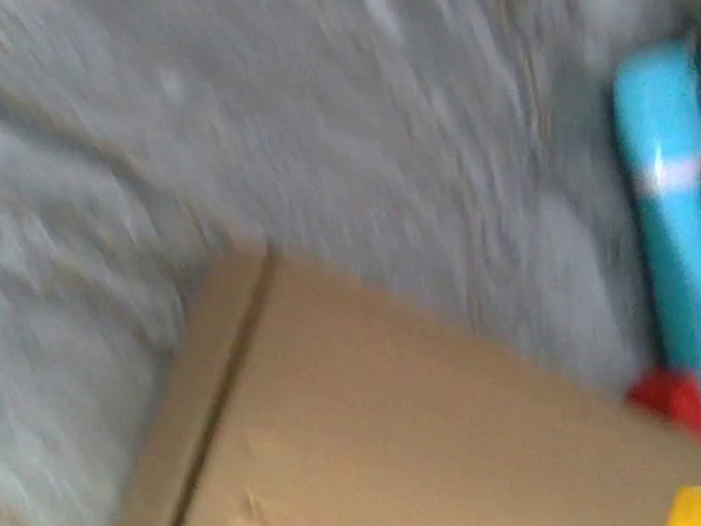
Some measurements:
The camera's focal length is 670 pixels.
<question>what depth is the point at x=485, y=5 at
Reply in plain English.</question>
<answer>Approximately 0.358 m.</answer>
<question>Is the point at x=449, y=29 nearer to the camera than the point at x=77, y=514, or the other way round? Reply in plain English.</question>
<answer>The closer one is the point at x=77, y=514.</answer>
<question>Is the camera more than 0.12 m away from the point at x=456, y=409? True or false?</question>
<answer>true</answer>
<question>whether the point at x=691, y=84 is farther from the viewer than the point at x=145, y=268
True or false?</question>
<answer>true</answer>
<question>Camera-to-point at x=432, y=292 range? Reply in plain English.</question>
<answer>Around 0.327 m.</answer>
<question>what is distance between the point at x=77, y=514 and the point at x=432, y=292
Reply in plain English.</question>
<answer>Approximately 0.183 m.</answer>
